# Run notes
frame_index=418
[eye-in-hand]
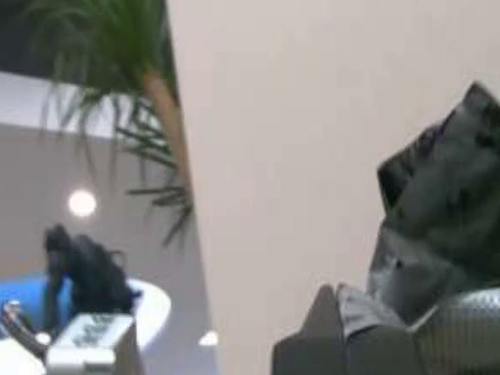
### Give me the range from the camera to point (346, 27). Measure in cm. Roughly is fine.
54 cm.

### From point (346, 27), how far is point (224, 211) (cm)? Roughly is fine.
30 cm.

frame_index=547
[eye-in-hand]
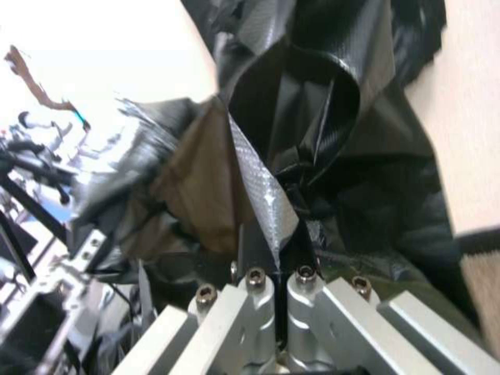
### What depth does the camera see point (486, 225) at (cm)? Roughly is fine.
56 cm.

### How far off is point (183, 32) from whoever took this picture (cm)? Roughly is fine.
46 cm.

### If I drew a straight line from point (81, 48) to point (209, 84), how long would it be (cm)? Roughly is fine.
28 cm.

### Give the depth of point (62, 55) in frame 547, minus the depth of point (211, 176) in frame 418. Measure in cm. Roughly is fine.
-28 cm.

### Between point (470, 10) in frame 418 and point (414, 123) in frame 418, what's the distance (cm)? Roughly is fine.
8 cm.

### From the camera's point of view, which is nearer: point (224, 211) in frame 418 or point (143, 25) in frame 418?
Point (224, 211) in frame 418.

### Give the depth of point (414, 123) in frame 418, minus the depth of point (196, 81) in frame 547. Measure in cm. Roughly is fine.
-7 cm.

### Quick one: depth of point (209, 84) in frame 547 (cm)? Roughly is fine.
51 cm.

